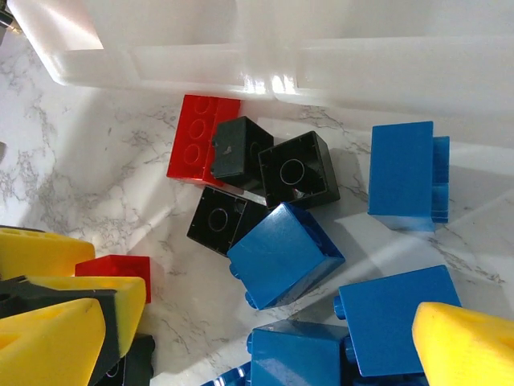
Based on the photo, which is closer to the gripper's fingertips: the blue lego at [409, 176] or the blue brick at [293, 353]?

the blue brick

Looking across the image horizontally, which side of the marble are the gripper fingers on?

right

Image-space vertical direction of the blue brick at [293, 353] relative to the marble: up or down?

down

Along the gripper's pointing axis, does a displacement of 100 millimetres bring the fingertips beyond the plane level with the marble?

no

